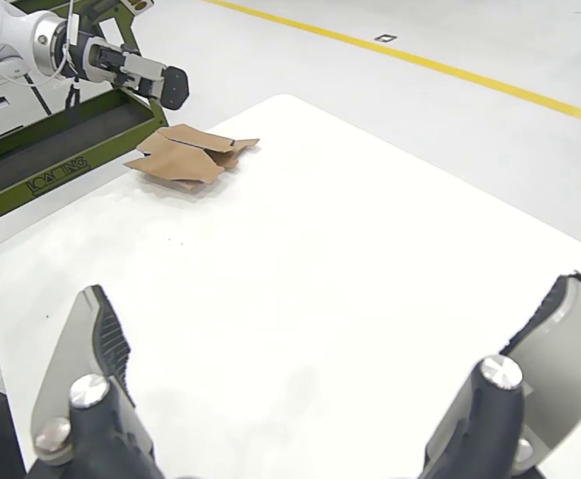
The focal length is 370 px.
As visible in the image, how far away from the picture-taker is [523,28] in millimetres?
2404

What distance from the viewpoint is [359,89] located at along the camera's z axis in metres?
2.061

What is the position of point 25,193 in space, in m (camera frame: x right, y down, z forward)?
(-0.652, -0.111, 0.919)

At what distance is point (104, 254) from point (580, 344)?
0.543m

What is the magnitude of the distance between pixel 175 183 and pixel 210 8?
3.548 meters

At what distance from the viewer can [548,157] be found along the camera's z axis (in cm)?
145.9

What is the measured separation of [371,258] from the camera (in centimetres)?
43.7

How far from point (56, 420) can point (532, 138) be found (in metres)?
1.904

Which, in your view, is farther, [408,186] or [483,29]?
[483,29]

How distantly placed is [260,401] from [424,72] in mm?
2214

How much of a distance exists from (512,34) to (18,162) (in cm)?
277.8

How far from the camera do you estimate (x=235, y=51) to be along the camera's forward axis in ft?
8.731

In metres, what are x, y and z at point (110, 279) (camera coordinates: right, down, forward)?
(-0.236, 0.053, 0.479)

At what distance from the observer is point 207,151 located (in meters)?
0.606

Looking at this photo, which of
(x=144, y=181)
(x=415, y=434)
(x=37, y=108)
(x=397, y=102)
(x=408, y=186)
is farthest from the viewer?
(x=397, y=102)

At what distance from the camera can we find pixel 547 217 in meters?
1.237

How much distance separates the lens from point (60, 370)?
9.3 cm

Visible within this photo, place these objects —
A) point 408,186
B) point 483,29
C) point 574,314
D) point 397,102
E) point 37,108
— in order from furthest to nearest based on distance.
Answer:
point 483,29 → point 397,102 → point 37,108 → point 408,186 → point 574,314

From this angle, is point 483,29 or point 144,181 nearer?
point 144,181

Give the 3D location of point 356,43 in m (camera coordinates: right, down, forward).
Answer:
(0.418, -1.305, 2.519)

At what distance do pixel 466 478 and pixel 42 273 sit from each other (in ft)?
1.899

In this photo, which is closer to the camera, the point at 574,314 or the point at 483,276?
the point at 574,314

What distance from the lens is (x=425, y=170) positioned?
1.722 feet
